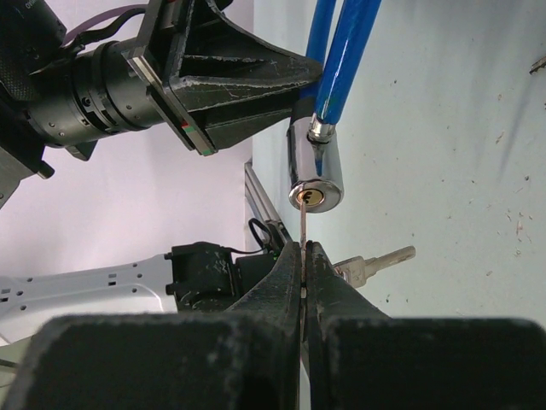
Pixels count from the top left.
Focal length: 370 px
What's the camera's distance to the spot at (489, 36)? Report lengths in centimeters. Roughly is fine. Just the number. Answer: 15
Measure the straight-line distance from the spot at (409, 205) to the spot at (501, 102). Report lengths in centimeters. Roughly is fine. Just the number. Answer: 9
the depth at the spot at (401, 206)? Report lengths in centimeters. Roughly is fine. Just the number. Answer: 23
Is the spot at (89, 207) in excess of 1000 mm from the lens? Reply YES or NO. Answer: NO
